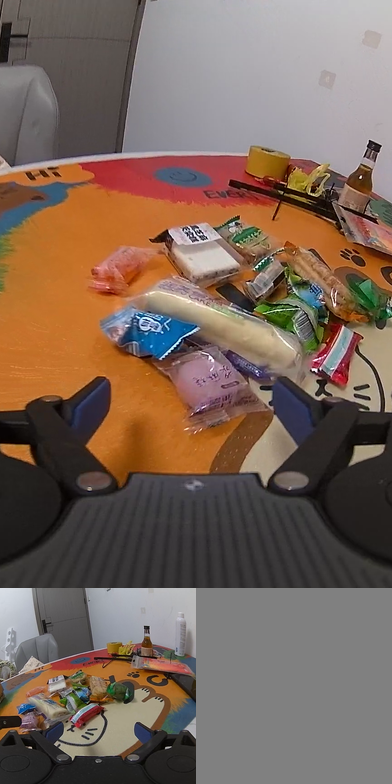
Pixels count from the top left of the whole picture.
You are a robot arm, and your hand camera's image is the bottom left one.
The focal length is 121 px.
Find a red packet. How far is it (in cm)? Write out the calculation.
Location: (87, 715)
Edges: (73, 723), (98, 704)
Apparent size = √((98 - 73)² + (723 - 704)²) = 31 px
Physical size ≈ 6.3 cm
Depth = focal length · physical size / apparent size = 121 · 6.3 / 31 = 24.6 cm
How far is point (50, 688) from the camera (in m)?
0.321
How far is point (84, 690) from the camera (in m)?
0.273
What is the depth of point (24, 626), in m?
1.444
